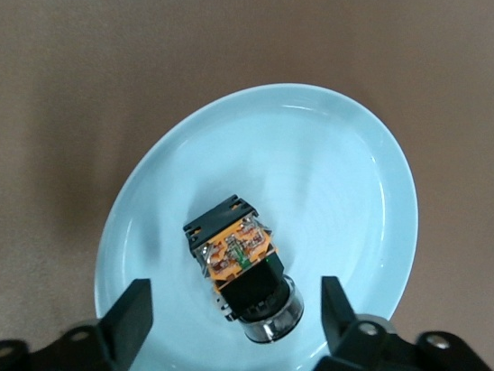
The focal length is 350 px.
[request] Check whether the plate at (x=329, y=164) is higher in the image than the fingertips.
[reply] yes
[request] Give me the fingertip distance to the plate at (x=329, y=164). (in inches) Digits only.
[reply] 3.4
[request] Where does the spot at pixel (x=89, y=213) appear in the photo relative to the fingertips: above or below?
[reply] above
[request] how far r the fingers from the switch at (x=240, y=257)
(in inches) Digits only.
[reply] 0.7
